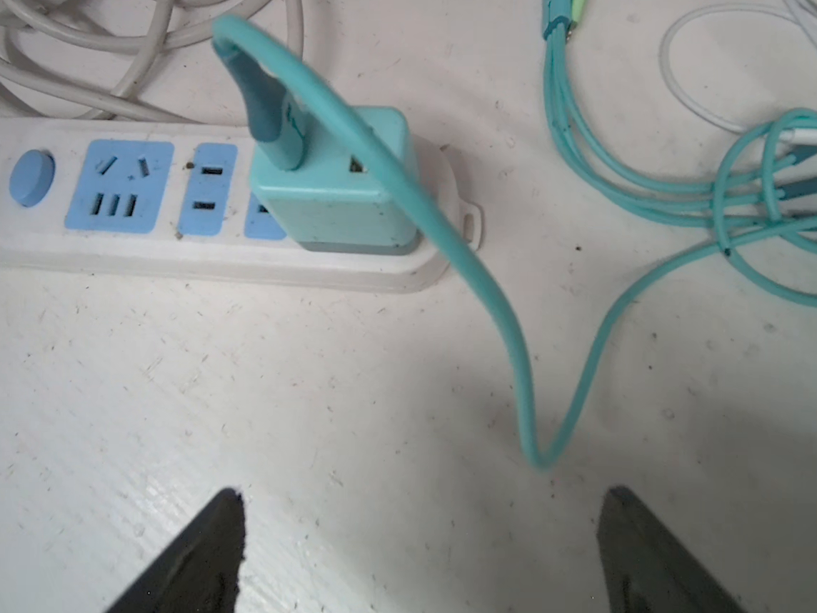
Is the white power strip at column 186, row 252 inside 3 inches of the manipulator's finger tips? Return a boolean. False
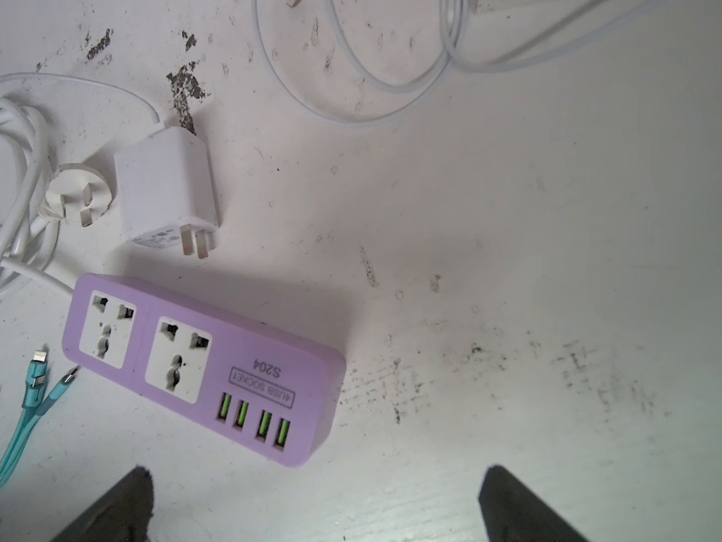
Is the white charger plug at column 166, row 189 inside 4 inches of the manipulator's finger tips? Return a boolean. False
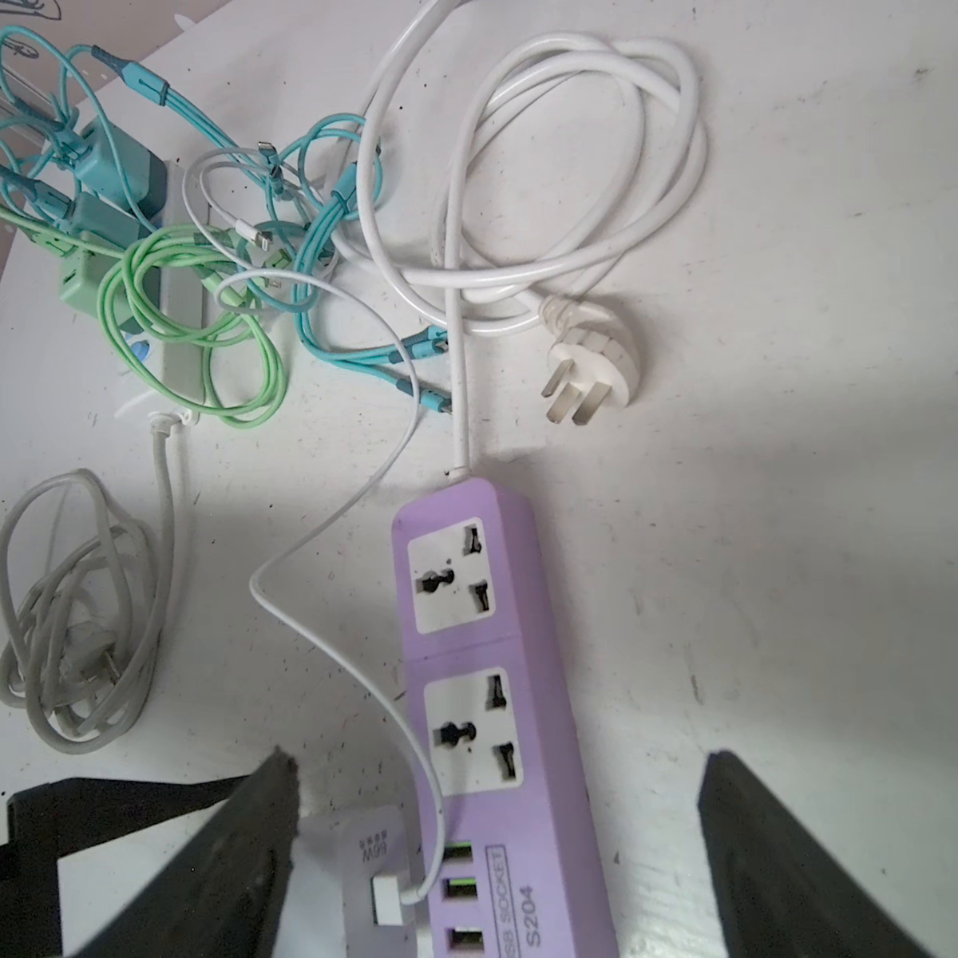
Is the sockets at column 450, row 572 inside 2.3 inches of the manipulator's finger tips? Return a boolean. False
